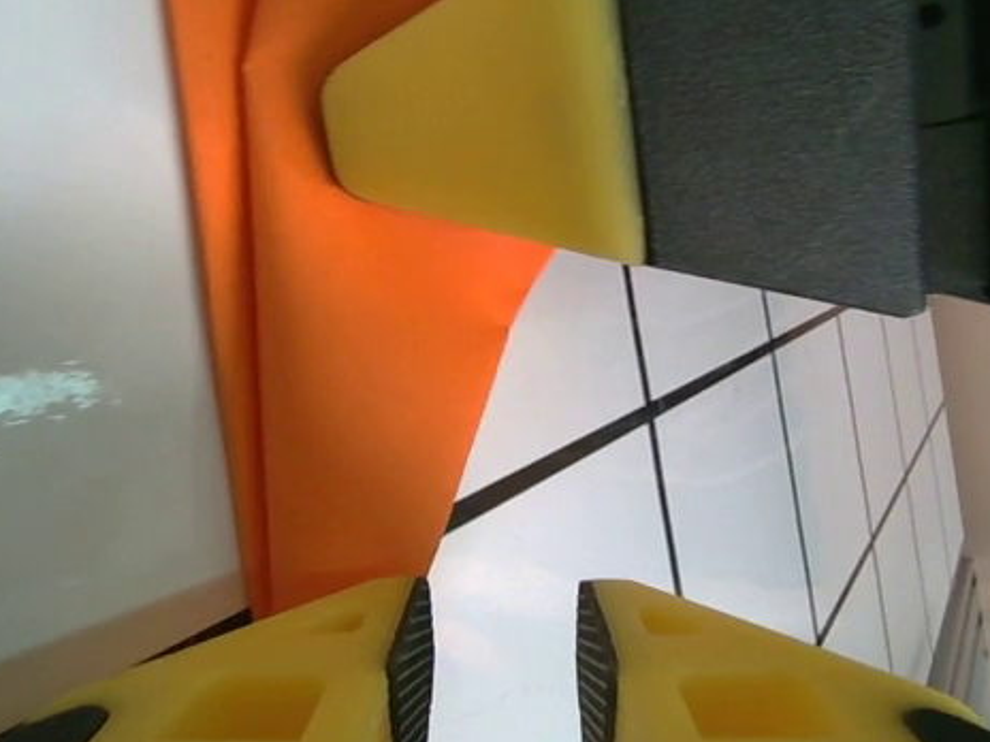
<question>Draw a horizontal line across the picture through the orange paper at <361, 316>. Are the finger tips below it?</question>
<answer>yes</answer>
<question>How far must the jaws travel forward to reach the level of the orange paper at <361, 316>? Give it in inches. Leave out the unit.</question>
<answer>1.1</answer>
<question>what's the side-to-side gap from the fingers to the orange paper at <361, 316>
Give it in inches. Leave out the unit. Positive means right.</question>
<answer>-0.7</answer>
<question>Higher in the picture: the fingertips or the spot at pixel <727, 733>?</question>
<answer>the fingertips</answer>
